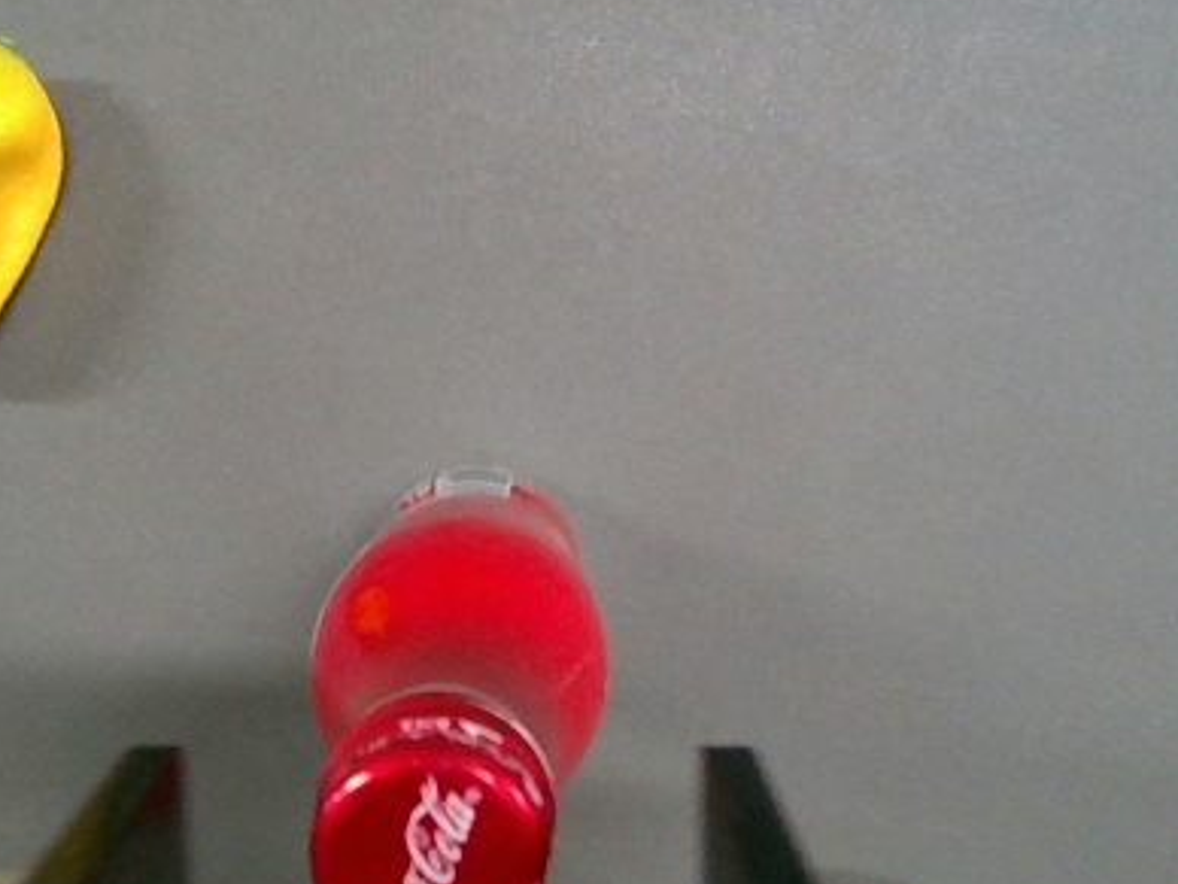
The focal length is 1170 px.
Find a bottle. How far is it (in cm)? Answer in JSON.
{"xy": [463, 645], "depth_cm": 14.6}
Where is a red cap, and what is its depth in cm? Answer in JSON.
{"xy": [435, 797], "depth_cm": 11.2}
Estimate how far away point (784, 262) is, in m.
0.31
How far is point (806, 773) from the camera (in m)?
0.31
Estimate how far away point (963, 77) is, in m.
0.31
